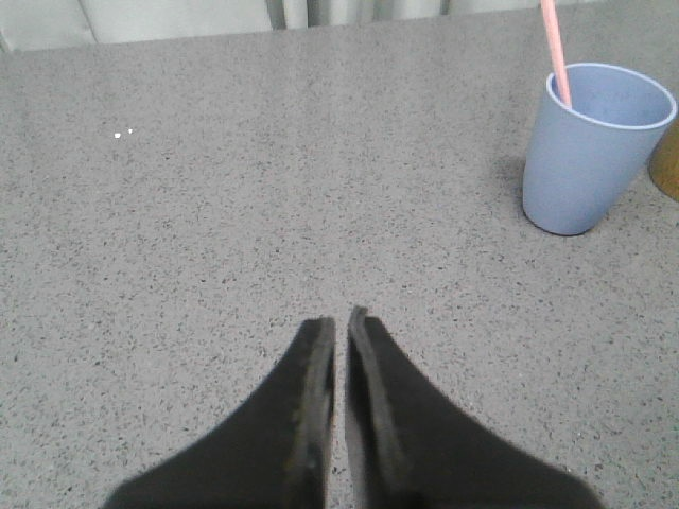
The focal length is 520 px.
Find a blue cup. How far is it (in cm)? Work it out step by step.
Pixel: (588, 148)
Edges: (537, 115), (634, 177)
Size in pixels = √((634 - 537)² + (177 - 115)²) = 115 px
Physical size ≈ 7.3 cm
Depth = focal length · physical size / size in pixels = 520 · 7.3 / 115 = 33.0 cm
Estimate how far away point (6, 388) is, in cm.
29.7
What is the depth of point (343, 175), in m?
0.437
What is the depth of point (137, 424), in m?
0.284
